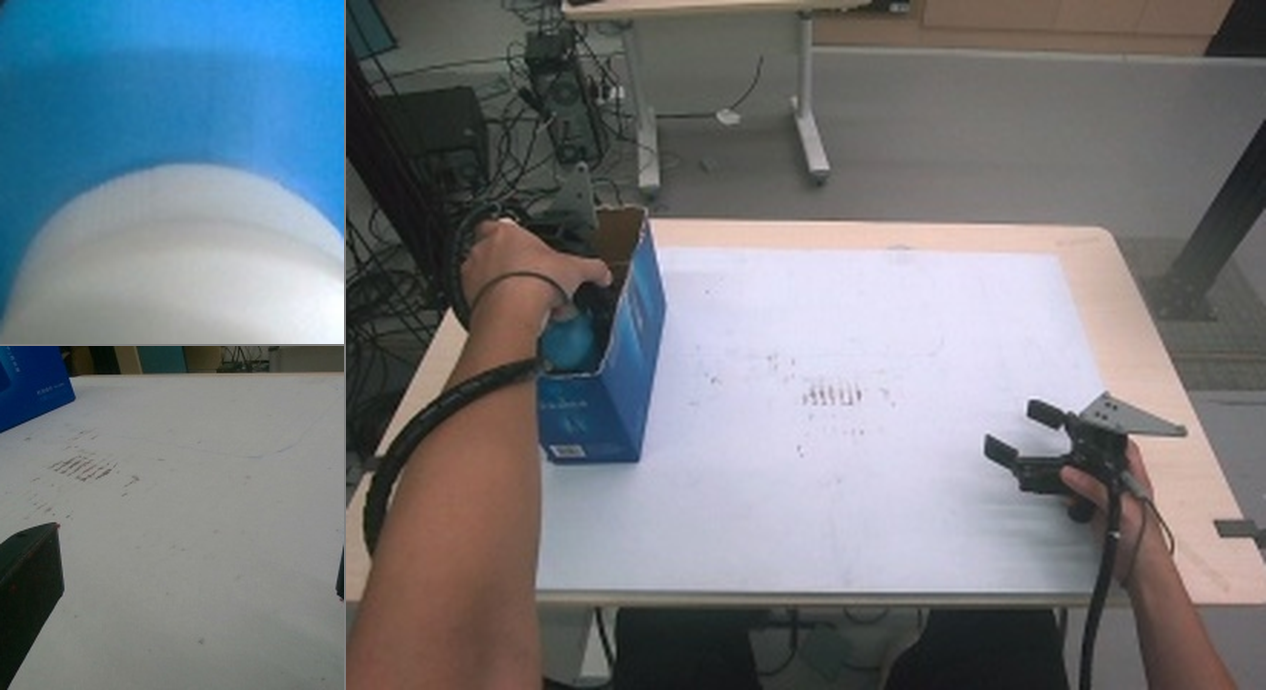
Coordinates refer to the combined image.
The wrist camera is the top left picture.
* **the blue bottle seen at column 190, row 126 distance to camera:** 2.8 inches.
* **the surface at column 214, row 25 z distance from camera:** 2.9 inches.
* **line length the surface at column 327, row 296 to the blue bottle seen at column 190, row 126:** 0.9 inches.
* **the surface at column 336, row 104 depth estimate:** 3.1 inches.
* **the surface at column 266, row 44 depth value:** 2.9 inches.
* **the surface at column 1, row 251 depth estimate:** 3.1 inches.
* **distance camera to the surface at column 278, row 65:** 2.9 inches.
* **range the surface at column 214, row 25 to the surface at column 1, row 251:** 1.4 inches.
